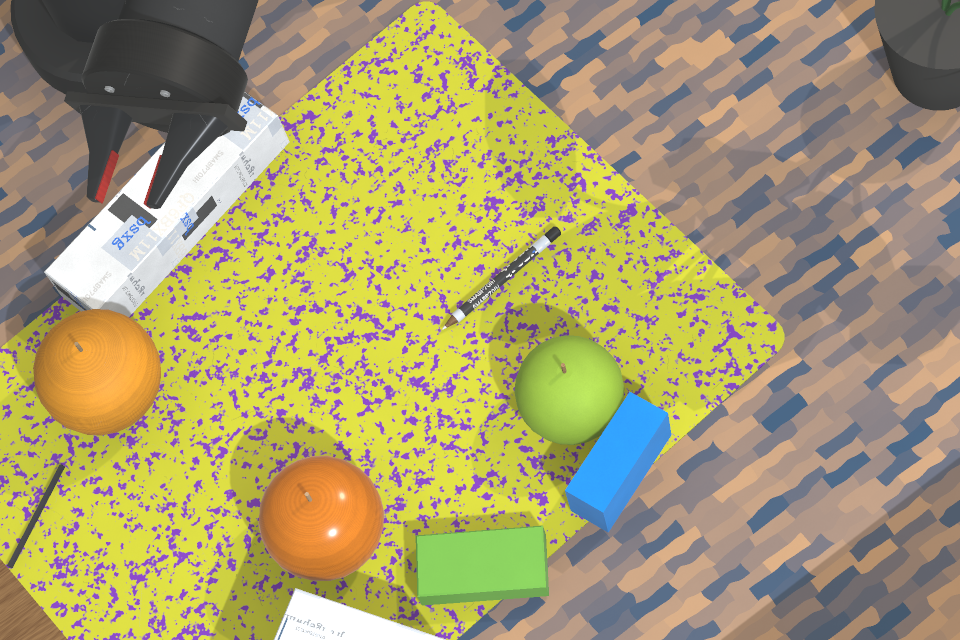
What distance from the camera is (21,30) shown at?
5.181ft

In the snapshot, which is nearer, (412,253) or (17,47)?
(412,253)

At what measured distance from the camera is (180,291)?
1525 millimetres

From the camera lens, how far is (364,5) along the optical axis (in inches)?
62.72

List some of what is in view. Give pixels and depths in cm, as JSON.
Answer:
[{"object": "block", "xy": [482, 565], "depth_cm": 140.4}]

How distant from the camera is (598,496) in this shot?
139.3 cm

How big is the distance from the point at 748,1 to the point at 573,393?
32.2cm

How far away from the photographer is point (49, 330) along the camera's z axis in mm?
1526

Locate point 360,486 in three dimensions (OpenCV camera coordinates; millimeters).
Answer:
(-71, 98, 1395)

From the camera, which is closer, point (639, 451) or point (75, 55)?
point (639, 451)

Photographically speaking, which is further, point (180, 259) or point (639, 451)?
point (180, 259)

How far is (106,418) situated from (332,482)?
156mm

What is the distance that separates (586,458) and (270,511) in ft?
0.623

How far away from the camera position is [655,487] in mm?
1432

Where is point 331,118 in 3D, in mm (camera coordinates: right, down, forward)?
(-98, -133, 1561)

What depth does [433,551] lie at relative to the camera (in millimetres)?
1412

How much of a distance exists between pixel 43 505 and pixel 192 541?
0.100 m

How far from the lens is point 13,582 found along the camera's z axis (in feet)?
8.056
